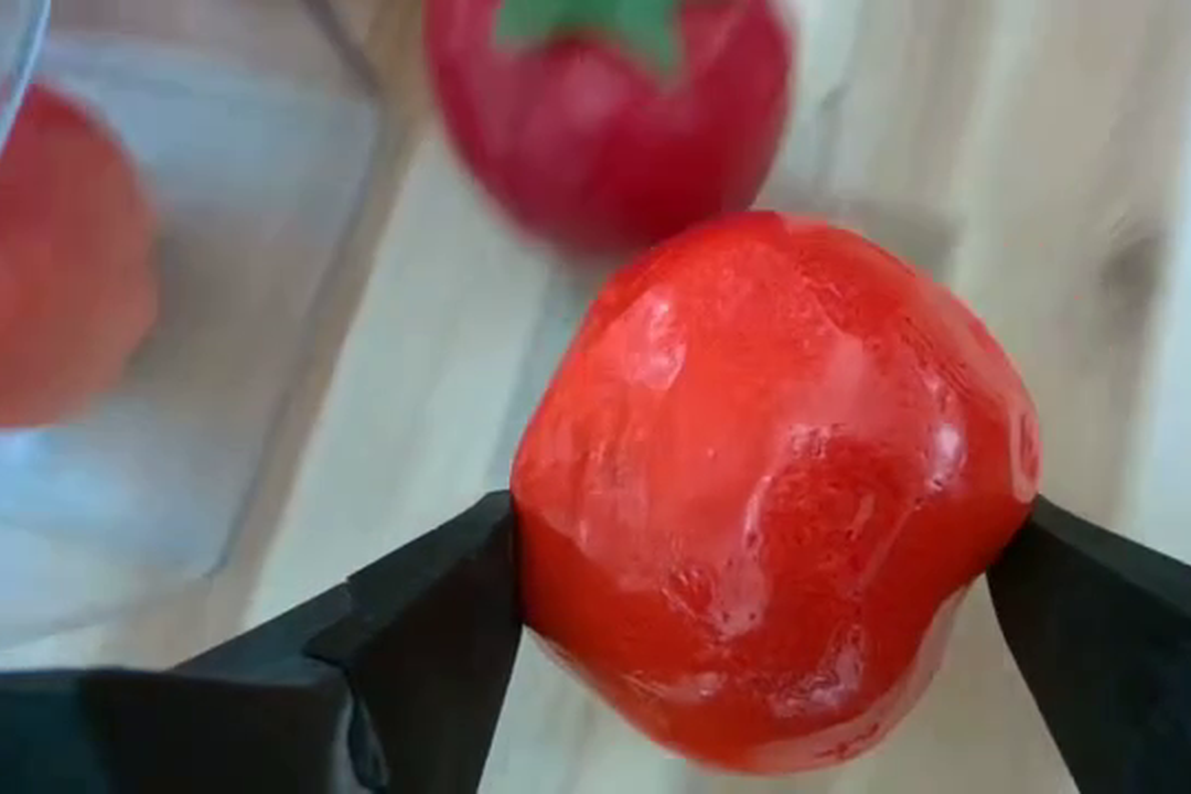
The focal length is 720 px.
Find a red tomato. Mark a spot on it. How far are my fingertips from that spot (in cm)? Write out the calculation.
Where the fingertips would meet: at (758, 529), depth ≈ 11.0 cm
Red tomato: at (770, 486), depth ≈ 7.9 cm
Forward = object depth - fingertip depth = 7.9 - 11.0 = -3.1 cm
Right of the fingertips ≈ -0.2 cm
Down from the fingertips ≈ -1.0 cm
Total distance = √(forward² + right² + down²) = √((-3.1)² + (-0.2)² + (-1.0)²) = 3.3 cm
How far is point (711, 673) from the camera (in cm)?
8.1
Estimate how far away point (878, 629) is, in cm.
8.1
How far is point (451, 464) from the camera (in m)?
0.163
